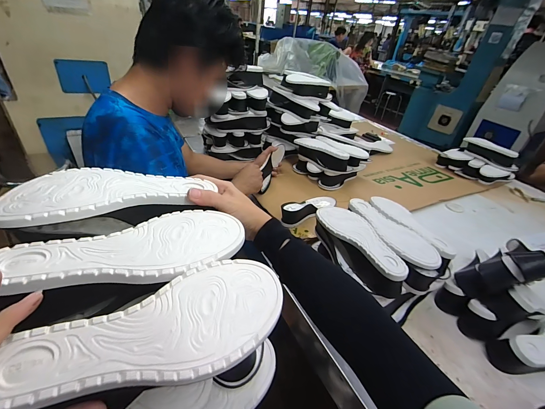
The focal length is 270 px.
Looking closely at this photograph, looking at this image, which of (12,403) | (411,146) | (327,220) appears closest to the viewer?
(12,403)

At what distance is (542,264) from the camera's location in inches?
19.56

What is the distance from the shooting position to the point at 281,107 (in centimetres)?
110.2

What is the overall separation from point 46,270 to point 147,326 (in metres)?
0.11

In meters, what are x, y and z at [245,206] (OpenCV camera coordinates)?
(-0.036, 0.003, 0.360)

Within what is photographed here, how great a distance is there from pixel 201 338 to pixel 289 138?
1.01m

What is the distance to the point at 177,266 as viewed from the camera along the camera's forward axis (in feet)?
0.82

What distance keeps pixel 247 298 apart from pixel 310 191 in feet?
2.56

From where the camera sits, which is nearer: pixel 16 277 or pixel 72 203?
pixel 16 277

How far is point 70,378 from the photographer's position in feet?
0.57

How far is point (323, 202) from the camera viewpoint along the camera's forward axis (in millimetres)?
858

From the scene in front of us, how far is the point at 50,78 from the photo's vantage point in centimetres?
117.1

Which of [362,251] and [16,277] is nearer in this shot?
[16,277]

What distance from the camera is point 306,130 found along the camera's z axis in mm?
1129

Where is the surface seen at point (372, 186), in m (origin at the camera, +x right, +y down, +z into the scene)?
(0.409, -0.074, 1.085)

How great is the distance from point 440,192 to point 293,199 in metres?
0.66

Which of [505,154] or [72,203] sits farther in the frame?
[505,154]

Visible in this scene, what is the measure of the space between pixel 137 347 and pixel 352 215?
20.06 inches

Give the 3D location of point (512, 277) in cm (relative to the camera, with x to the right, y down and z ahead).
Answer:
(46.9, 14.3, 51.6)

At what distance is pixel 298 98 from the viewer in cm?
103.4

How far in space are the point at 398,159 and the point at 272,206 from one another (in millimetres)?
864

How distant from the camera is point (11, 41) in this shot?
1058 mm

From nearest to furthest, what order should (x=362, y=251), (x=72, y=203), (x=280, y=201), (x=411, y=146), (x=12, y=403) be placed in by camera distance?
(x=12, y=403) < (x=72, y=203) < (x=362, y=251) < (x=280, y=201) < (x=411, y=146)
